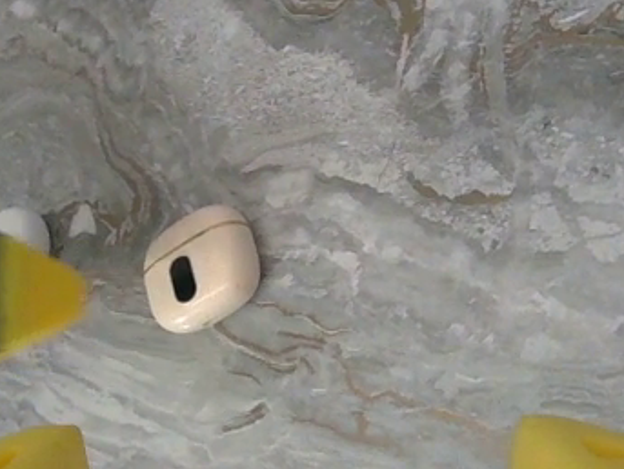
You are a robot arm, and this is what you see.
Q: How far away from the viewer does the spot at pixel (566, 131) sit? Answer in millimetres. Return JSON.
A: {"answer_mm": 228}
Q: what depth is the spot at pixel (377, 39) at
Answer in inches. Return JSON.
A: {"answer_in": 11.0}
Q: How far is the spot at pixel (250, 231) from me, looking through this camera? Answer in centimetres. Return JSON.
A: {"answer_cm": 29.0}
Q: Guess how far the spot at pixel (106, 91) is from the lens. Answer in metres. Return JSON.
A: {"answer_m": 0.377}
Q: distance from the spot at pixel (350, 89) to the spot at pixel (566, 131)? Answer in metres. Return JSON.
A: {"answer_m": 0.089}
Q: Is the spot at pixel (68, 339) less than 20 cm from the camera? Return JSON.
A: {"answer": false}
